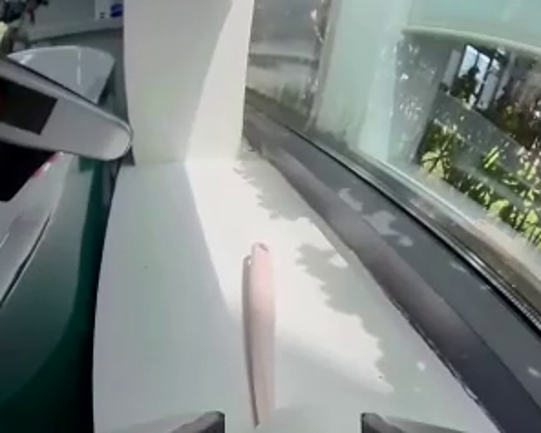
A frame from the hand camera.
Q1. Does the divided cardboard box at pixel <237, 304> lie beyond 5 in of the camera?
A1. Not in the image.

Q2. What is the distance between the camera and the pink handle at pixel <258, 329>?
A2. Around 8.9 in.

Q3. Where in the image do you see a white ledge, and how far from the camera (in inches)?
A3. <176, 284>, 10.4 in

